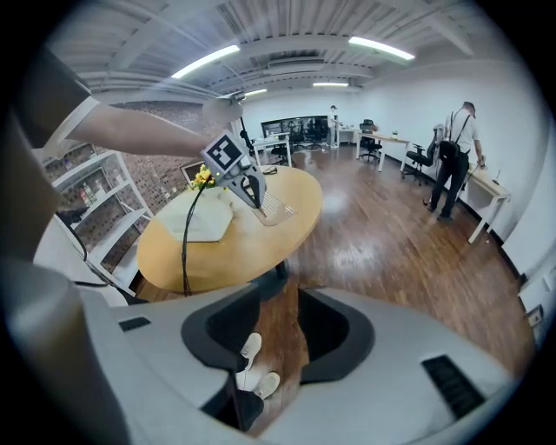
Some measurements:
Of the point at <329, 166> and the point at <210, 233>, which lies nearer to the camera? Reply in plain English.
Should be the point at <210, 233>.

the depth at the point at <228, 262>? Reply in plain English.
Maybe 318 millimetres.

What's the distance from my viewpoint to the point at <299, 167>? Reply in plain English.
3036 millimetres or so.

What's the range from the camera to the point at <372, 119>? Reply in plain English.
3090 millimetres or so.

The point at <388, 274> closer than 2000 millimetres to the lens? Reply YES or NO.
YES

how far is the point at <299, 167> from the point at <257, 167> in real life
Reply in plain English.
Just about 3015 millimetres.

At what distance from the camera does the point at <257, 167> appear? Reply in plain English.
Maybe 305 millimetres.

